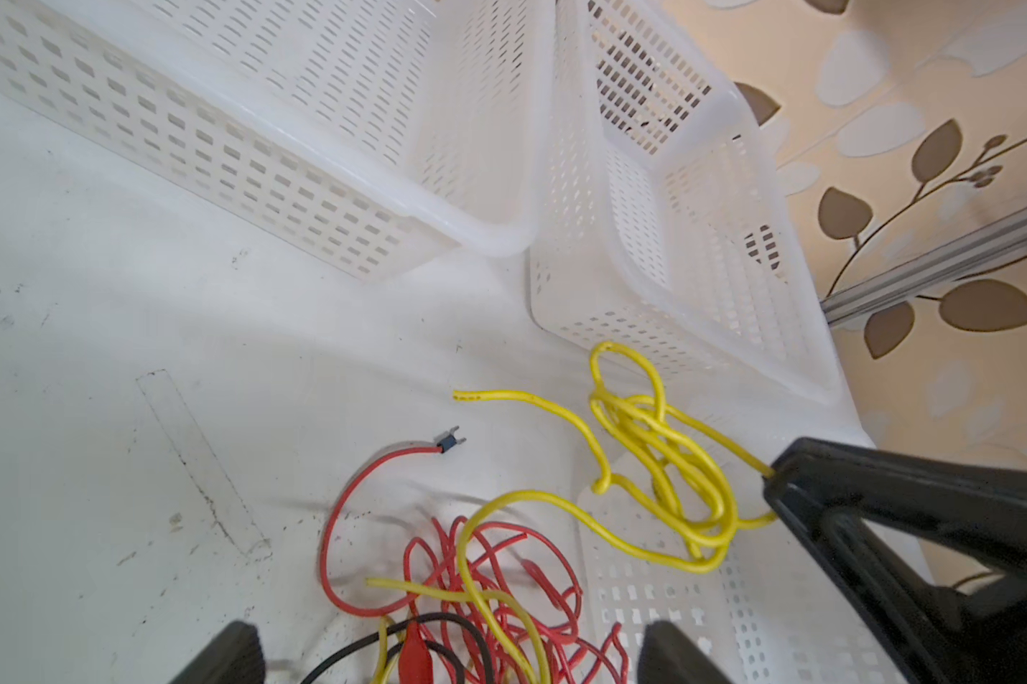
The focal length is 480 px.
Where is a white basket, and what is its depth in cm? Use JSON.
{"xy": [327, 85], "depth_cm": 31.8}
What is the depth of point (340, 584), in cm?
21.9
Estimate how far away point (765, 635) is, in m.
0.370
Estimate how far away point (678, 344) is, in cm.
30.5
